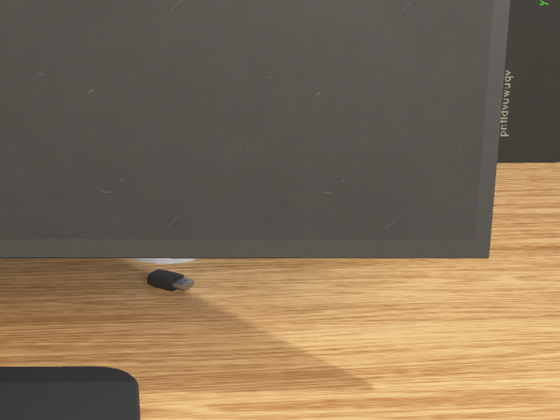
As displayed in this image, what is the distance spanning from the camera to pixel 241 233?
0.99 m

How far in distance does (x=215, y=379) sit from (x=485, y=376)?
17.2 cm

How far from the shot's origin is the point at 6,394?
105.6 cm

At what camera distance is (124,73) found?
3.117 ft

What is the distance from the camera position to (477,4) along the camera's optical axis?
3.140 ft

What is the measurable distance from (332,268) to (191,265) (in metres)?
0.10

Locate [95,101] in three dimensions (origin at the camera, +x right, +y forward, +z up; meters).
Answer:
(-0.099, 0.953, 0.058)

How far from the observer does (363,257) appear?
99.9cm

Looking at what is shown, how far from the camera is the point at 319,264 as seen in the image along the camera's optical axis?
1.31m

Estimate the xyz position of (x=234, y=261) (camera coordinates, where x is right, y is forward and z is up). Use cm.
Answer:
(-3.4, 131.0, -3.8)

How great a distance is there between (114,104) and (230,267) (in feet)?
1.18

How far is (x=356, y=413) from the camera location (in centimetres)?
107.3

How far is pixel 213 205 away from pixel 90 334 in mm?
227

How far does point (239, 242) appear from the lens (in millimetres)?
989
